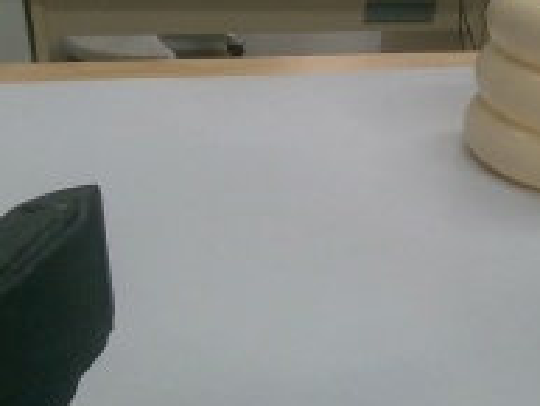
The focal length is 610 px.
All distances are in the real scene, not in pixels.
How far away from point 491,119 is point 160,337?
0.211m

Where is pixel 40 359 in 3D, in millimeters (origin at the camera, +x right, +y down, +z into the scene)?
(-27, 18, 76)

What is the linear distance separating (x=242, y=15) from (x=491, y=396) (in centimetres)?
139.0

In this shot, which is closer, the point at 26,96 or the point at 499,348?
the point at 499,348

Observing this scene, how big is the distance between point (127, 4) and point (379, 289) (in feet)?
4.280

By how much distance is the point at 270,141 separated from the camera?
35.2cm

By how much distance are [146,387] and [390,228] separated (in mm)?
135

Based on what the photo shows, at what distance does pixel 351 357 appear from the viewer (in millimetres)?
214

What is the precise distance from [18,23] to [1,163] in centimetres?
114.5

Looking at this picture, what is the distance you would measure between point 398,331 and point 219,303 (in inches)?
2.68

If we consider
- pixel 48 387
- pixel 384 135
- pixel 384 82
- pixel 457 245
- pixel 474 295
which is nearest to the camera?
pixel 48 387

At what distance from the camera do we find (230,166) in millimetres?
327

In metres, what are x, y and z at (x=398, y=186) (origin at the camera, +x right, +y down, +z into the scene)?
(0.068, -0.009, 0.316)

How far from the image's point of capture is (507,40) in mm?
298

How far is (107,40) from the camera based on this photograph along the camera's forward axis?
1435 mm

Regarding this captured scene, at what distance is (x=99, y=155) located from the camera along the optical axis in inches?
12.95

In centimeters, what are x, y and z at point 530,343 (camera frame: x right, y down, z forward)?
(9.8, 5.3, 22.3)

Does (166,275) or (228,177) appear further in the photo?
(228,177)

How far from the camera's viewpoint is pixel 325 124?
1.235ft

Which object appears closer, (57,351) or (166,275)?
(57,351)

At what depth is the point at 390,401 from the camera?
199 millimetres

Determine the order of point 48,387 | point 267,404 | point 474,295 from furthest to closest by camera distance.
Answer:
1. point 474,295
2. point 267,404
3. point 48,387

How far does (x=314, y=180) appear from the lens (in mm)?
317
